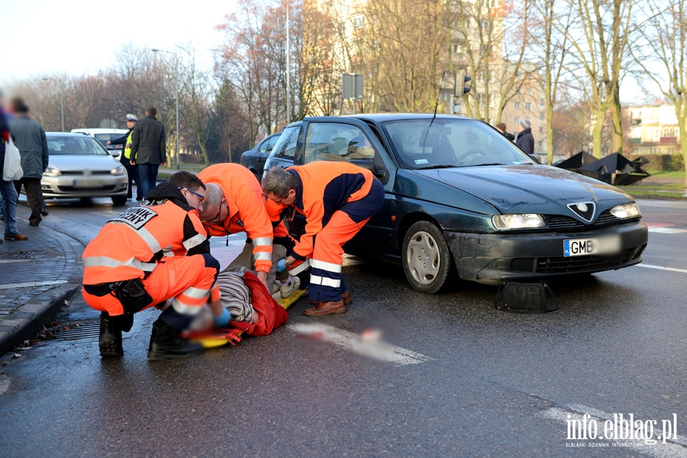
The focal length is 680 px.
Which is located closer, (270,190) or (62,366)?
(62,366)

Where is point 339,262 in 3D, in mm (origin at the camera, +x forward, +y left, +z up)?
(5570, 34, -270)

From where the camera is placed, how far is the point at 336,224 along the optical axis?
5.66m

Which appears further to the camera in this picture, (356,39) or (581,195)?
(356,39)

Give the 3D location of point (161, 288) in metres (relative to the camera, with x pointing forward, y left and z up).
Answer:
(4.34, 1.15, -0.37)

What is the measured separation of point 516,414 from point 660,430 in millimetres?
656

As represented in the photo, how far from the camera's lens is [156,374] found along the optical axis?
423cm

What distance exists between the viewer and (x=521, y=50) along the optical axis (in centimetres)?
3269

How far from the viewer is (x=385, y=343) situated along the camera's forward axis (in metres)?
4.76

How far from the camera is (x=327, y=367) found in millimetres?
4238

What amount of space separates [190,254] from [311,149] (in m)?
3.18

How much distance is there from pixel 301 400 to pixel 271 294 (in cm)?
221

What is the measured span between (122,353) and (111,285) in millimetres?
638

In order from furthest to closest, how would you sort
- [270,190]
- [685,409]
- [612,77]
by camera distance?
1. [612,77]
2. [270,190]
3. [685,409]

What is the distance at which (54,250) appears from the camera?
8.86 metres

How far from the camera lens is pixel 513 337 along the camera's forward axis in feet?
15.8

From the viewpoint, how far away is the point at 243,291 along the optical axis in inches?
194

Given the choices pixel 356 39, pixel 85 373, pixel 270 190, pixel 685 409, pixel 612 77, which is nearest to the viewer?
pixel 685 409

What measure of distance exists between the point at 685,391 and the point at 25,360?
160 inches

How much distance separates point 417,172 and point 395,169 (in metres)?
0.26

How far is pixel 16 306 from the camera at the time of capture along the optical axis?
548 centimetres

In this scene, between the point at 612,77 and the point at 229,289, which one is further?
the point at 612,77

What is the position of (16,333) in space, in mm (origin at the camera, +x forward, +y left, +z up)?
(4852, 2317, -744)
